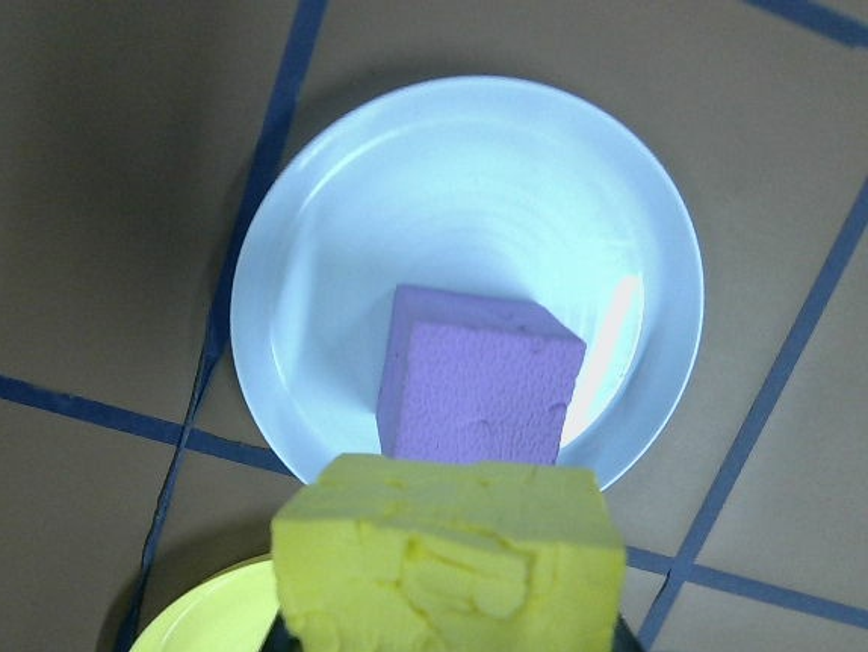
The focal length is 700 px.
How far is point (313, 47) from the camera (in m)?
0.259
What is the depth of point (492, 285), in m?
0.283
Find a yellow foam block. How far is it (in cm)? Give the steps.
Pixel: (445, 592)
Edges: (277, 590), (620, 590)
Size in the image = 620 - 277 = 343 px
Real size ≈ 5.8 cm
Distance = focal length · real size / size in the image = 700 · 5.8 / 343 = 11.8 cm
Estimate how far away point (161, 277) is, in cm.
27.9
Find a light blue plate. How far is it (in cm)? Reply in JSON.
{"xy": [356, 227], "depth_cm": 27.3}
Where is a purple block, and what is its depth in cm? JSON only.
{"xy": [478, 377], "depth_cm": 23.1}
